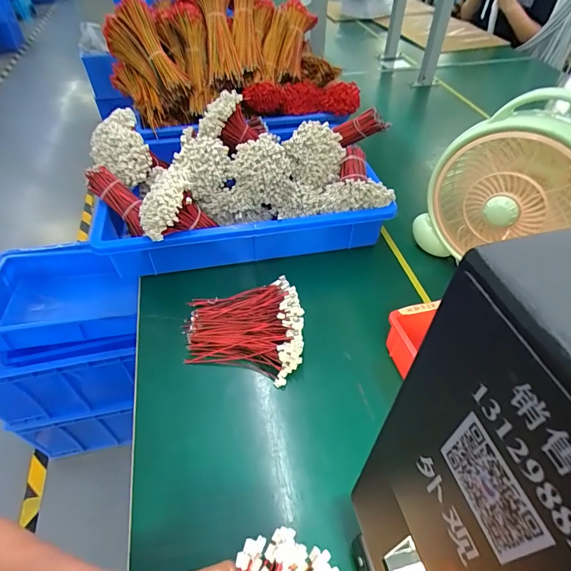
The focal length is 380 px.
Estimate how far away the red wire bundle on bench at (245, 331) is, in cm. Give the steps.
Edge pixels: (185, 331), (302, 331)
Physical span ~ 14.7 cm
Span in the image = 302 - 185 = 117 px
Distance from the camera = focal length * physical span / span in the image = 380 * 14.7 / 117 = 47.7 cm
